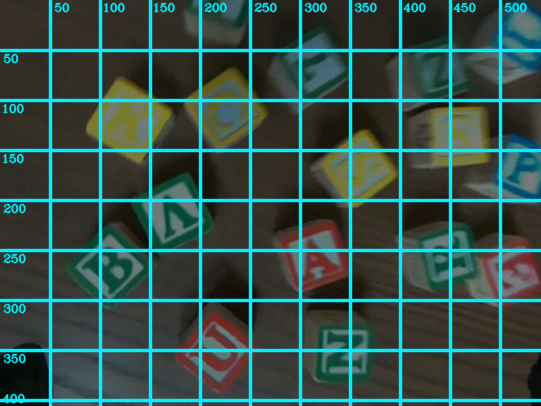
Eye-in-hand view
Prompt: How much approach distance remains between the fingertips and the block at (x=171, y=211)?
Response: About 14.0 cm

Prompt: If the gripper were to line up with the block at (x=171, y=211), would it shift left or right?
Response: Left

